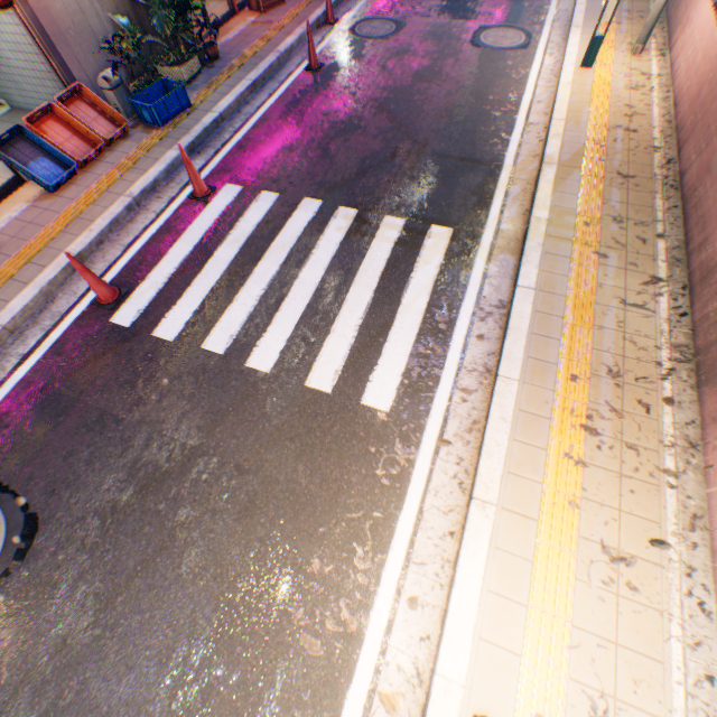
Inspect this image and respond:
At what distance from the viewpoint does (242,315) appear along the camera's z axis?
4.92 metres

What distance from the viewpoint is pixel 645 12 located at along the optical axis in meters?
8.53

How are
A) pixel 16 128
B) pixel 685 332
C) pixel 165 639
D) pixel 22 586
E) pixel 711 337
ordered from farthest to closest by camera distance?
pixel 16 128
pixel 685 332
pixel 711 337
pixel 22 586
pixel 165 639

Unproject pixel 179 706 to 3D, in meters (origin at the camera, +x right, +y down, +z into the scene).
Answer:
(-1.46, 2.85, 2.94)

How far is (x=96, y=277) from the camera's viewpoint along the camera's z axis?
191 inches

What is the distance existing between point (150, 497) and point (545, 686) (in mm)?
3890

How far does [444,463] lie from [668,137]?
6.82 meters

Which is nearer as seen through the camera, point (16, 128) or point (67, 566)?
point (67, 566)

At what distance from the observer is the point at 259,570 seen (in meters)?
3.39

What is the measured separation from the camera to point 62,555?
355 cm

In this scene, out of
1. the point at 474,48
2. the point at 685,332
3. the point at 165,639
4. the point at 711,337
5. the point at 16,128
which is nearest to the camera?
the point at 165,639

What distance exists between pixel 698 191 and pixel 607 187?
108 cm

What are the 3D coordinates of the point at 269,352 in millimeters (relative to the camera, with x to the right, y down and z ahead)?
(-1142, -79, 4598)

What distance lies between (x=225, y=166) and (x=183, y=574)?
21.6 ft

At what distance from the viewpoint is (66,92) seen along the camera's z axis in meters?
6.38

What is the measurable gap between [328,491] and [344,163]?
5.70m

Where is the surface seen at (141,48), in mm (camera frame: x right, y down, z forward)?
(-4273, -6106, 7066)

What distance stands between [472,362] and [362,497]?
2.04m

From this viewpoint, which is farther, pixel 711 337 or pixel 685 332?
pixel 685 332

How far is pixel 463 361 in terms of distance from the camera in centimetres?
437

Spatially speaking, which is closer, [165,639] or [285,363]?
[165,639]

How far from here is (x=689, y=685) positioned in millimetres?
2672

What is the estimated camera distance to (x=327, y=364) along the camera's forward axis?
4.46 meters
